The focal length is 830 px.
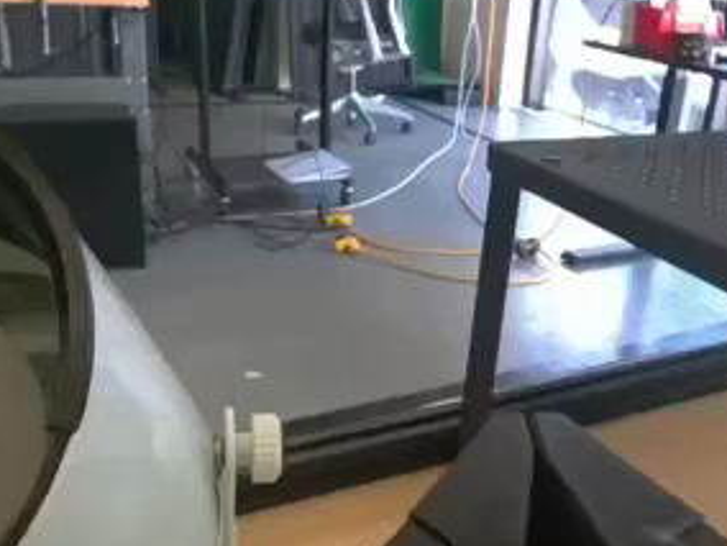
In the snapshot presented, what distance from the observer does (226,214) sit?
10.286 feet

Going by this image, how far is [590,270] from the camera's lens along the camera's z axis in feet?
9.013

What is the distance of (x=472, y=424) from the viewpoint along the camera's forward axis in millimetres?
378

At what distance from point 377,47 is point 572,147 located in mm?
3893

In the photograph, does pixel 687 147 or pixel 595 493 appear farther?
pixel 687 147

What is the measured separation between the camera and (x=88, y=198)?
2640mm

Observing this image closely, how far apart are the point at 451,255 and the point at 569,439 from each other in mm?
2845

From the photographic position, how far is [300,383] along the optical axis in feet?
6.744

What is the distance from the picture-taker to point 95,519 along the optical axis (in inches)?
5.03

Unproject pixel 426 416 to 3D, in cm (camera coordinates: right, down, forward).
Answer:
(3.2, 7.0, 40.3)

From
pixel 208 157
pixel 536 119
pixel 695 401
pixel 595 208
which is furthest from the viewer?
pixel 536 119

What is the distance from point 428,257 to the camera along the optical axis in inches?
113.50

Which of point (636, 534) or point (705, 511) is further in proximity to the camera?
point (705, 511)

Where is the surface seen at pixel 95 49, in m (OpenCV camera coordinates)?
(-0.816, -0.686, 2.681)

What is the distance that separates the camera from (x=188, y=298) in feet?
8.198

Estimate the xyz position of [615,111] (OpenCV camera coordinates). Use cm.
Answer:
(127.3, -80.9, 408.9)

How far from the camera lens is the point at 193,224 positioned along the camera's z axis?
10.103ft

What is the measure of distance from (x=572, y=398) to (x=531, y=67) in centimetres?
461.4

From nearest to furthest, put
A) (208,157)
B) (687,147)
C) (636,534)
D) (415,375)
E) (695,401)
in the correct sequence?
(636,534)
(687,147)
(695,401)
(415,375)
(208,157)

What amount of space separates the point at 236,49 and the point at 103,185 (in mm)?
1392

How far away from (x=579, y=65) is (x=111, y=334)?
179.85 inches

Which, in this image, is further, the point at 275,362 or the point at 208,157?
the point at 208,157

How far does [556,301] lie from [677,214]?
2302 millimetres
